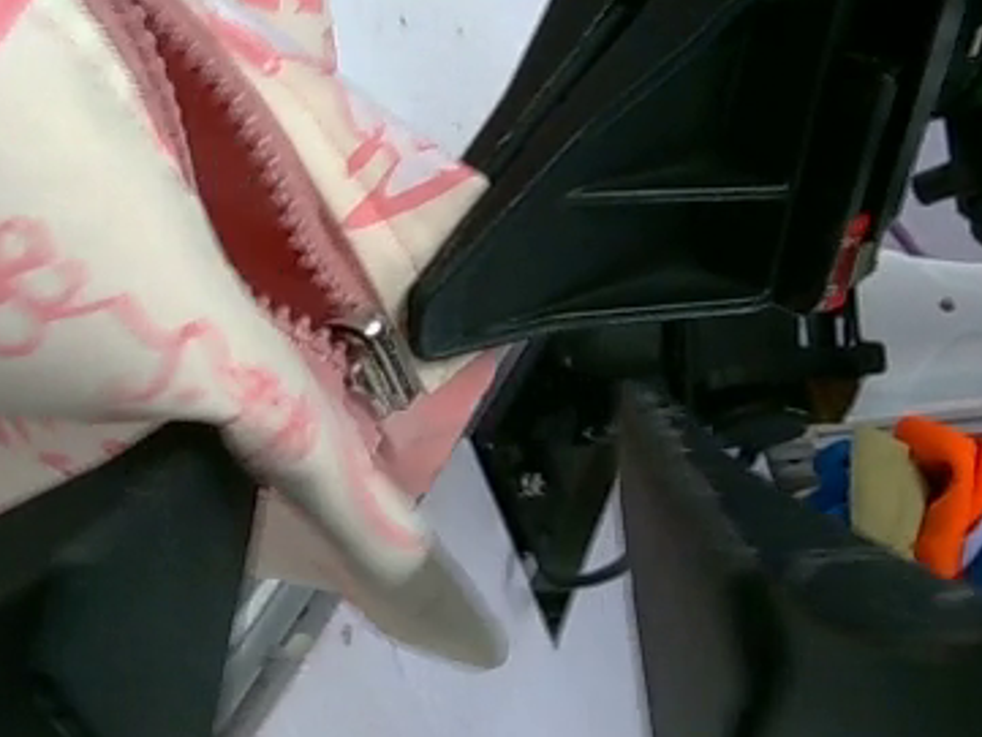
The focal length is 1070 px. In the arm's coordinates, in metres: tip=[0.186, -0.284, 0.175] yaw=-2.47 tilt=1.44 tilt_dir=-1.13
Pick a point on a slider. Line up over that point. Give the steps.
Slider: at (374, 363)
Spot straight below the gripper: (336, 423)
Gap right in the picture ≈ 0.007 m
Gap up in the picture ≈ 0.012 m
Picture right, in the arm's axes = (cos(yaw), sin(yaw)) = (cos(-2.47), sin(-2.47)) = (-0.783, -0.622)
Picture up, in the arm's axes = (-sin(yaw), cos(yaw)) = (0.622, -0.783)
Move = gap right × picture right + gap up × picture up = 0.007 × (-0.783, -0.622) + 0.012 × (0.622, -0.783) = (0.002, -0.014) m
New position = tip + move = (0.186, -0.284) + (0.002, -0.014) = (0.188, -0.298) m
Length of the move = √(0.002² + (-0.014)²) = 0.014 m
Lined up before the move (within 0.02 m)? 0.014 < 0.02, so yes
